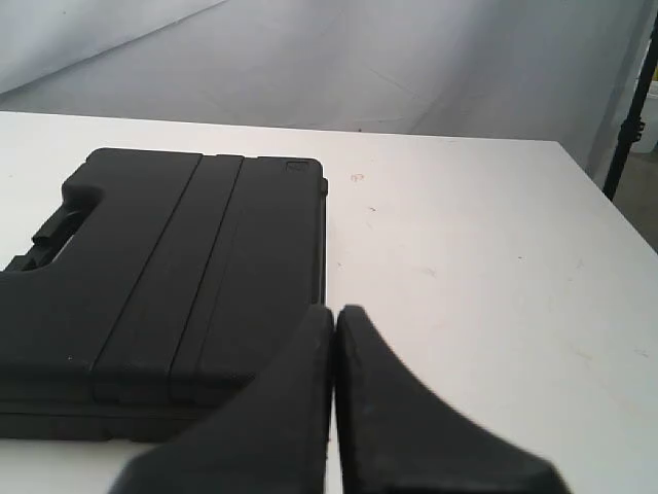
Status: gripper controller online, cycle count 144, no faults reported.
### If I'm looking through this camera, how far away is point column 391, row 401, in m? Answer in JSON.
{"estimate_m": 0.075}

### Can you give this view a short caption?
Black case on a white table

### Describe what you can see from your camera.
A closed black hard-shell case sits on the left of a white table, with dark gripper fingers in the foreground and a pale grey backdrop behind.

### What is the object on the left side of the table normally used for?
Storing and carrying items

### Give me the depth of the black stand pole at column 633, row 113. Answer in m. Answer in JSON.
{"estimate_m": 0.919}

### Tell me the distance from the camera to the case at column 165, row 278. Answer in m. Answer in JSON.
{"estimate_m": 0.322}

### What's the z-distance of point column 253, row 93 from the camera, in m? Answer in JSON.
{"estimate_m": 0.944}

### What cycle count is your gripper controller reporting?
144 cycles

